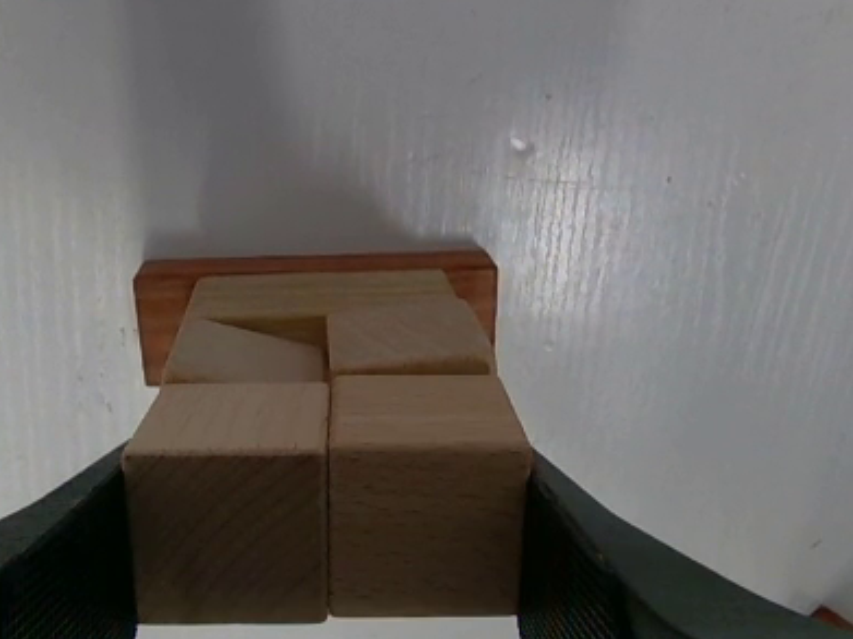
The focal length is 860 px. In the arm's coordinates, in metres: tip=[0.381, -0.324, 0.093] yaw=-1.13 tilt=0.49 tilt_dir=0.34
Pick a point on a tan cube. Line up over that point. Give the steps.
Tan cube: at (428, 450)
Spot straight below the gripper: (331, 458)
Error right in the image ~ 0.014 m
Error up in the image ~ 0.012 m
Image right, in the arm's axes = (cos(yaw), sin(yaw)) = (cos(-1.13), sin(-1.13)) = (0.427, -0.904)
Image up, in the arm's axes = (-sin(yaw), cos(yaw)) = (0.904, 0.427)
Move = error right * image right + error up * image up = 0.014 * (0.427, -0.904) + 0.012 * (0.904, 0.427) = (0.017, -0.008) m
Goal = tip + move = (0.381, -0.324) + (0.017, -0.008) = (0.398, -0.332) m
Length of the move = sqrt(0.017**2 + (-0.008)**2) = 0.019 m
Lined up before the move (within 0.02 m)? 0.019 < 0.02, so yes
